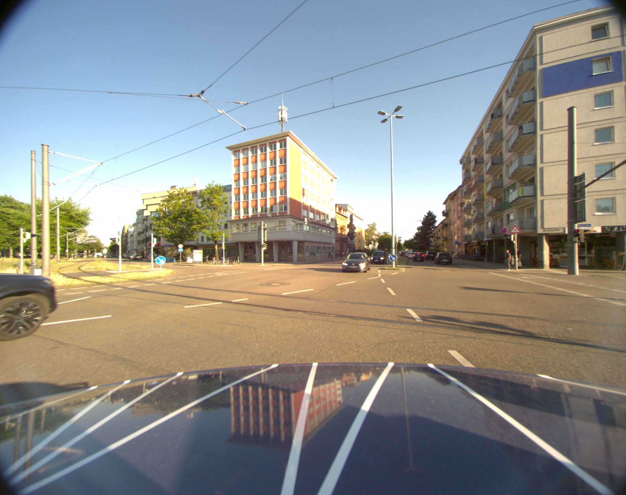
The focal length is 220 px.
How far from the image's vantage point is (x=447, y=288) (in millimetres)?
9404

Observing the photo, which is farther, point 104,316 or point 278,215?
point 278,215

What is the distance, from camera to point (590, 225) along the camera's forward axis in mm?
17865

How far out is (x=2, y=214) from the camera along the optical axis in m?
55.4

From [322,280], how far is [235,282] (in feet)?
15.4

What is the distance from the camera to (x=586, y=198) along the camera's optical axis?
1798cm

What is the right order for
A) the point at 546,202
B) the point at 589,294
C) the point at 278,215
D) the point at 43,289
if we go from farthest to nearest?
1. the point at 278,215
2. the point at 546,202
3. the point at 589,294
4. the point at 43,289

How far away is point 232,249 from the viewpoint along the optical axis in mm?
53593

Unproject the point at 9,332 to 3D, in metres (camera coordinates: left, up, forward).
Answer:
(5.25, -1.47, 3.91)

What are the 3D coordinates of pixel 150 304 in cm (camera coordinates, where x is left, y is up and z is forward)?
(542, -187, 749)

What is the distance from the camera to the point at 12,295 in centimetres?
396

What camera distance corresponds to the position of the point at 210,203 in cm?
3989

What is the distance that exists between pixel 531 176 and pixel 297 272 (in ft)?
78.3

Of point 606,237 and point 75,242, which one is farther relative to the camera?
point 75,242

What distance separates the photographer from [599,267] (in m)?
19.4

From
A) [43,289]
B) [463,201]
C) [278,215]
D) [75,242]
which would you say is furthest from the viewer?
[75,242]

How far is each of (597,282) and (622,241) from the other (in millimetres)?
11041

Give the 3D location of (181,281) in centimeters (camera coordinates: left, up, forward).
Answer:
(768, -197, 1310)

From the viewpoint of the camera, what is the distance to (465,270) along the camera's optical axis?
18.8m

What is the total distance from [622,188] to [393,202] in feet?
55.8

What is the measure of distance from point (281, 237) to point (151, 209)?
5888cm

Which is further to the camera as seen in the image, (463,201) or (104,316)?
(463,201)

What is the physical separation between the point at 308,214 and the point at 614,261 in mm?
39474
